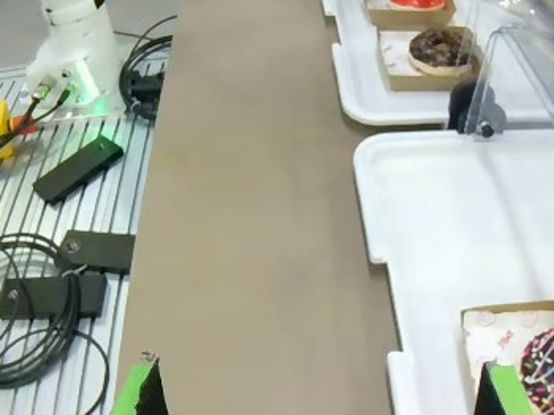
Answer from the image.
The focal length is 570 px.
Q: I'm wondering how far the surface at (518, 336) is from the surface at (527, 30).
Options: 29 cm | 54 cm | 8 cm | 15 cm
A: 29 cm
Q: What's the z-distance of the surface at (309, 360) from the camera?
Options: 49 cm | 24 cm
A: 49 cm
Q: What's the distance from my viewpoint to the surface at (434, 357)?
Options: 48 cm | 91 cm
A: 48 cm
